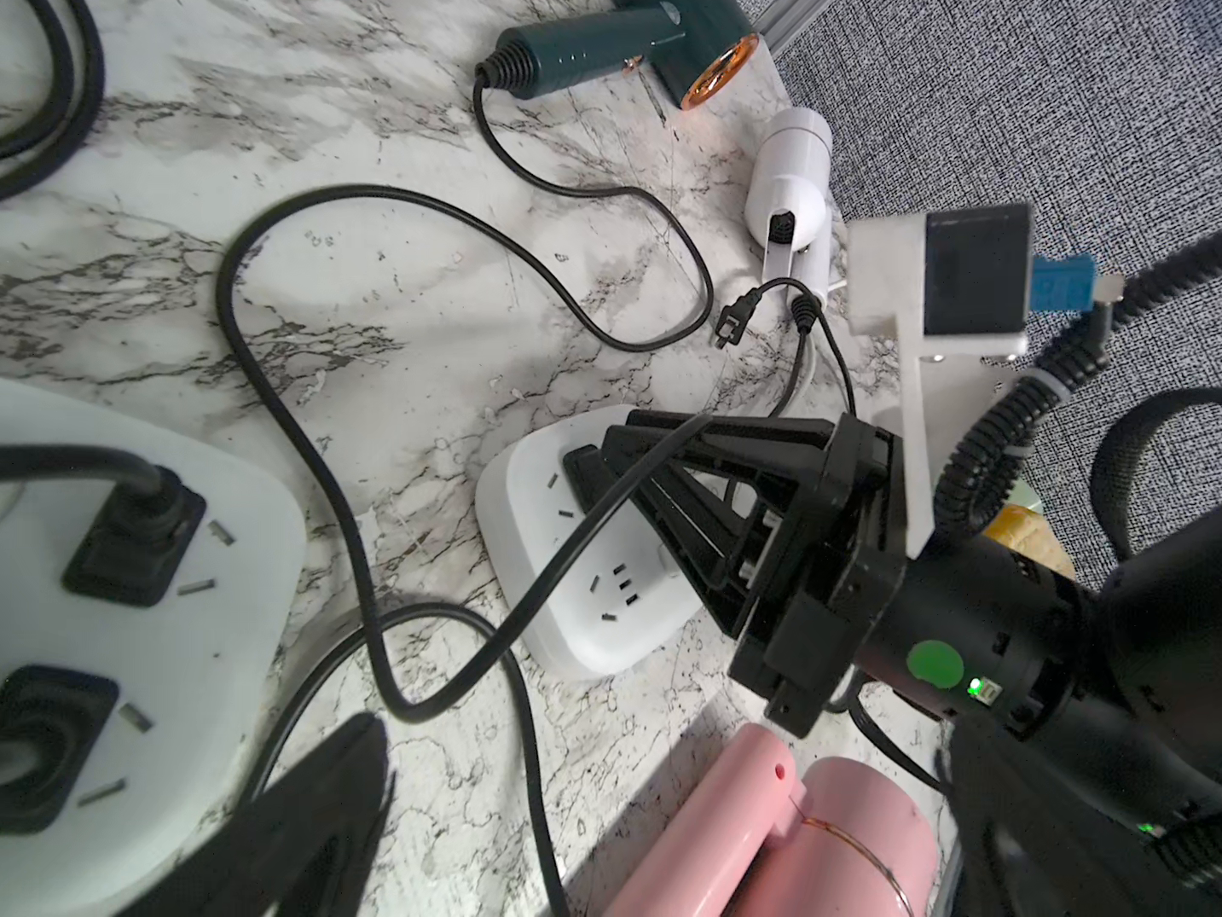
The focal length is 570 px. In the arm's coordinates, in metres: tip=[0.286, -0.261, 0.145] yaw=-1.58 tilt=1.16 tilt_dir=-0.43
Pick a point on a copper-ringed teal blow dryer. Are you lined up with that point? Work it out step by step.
Copper-ringed teal blow dryer: at (676, 23)
Spot straight below the gripper: (371, 754)
Error right in the image ≈ 0.089 m
Error up in the image ≈ 0.424 m
Image right, in the arm's axes = (cos(yaw), sin(yaw)) = (cos(-1.58), sin(-1.58)) = (-0.009, -1.000)
Image up, in the arm's axes = (-sin(yaw), cos(yaw)) = (1.000, -0.009)
Move = error right * image right + error up * image up = 0.089 * (-0.009, -1.000) + 0.424 * (1.000, -0.009) = (0.423, -0.093) m
Goal = tip + move = (0.286, -0.261) + (0.423, -0.093) = (0.709, -0.354) m
Distance to move = sqrt(0.423^2 + (-0.093)^2) = 0.433 m
Lined up (within 0.02 m)? 0.433 >= 0.02, so no
